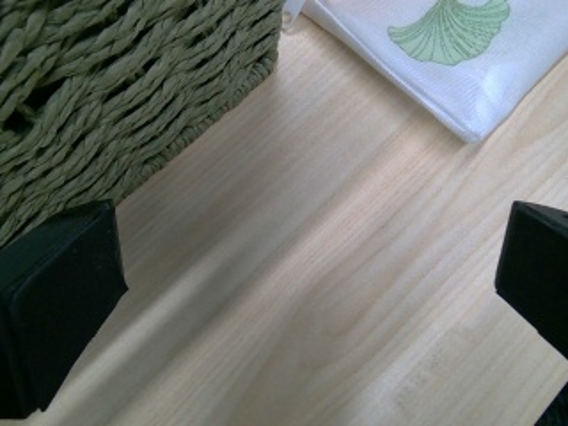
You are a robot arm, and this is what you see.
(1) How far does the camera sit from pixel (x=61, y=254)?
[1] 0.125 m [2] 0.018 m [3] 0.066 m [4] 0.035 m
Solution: 3
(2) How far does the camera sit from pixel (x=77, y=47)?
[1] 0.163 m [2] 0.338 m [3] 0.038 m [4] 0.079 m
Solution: 4
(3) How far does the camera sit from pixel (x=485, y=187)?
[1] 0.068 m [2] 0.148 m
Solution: 2
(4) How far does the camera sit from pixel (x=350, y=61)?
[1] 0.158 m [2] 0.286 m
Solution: 1
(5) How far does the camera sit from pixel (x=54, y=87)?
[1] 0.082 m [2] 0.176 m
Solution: 1
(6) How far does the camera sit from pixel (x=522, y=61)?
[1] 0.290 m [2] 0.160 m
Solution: 2
